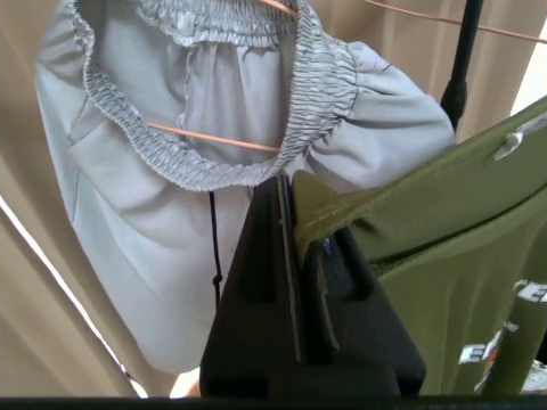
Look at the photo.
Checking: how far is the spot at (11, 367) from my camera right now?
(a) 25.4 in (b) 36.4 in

a

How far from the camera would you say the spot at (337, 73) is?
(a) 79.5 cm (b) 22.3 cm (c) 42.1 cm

b

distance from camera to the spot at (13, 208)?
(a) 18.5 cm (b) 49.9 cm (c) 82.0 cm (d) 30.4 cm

b

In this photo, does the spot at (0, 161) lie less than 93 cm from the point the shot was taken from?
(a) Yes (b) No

a

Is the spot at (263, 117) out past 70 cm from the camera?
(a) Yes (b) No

b

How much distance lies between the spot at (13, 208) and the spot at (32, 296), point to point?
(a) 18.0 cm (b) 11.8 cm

a

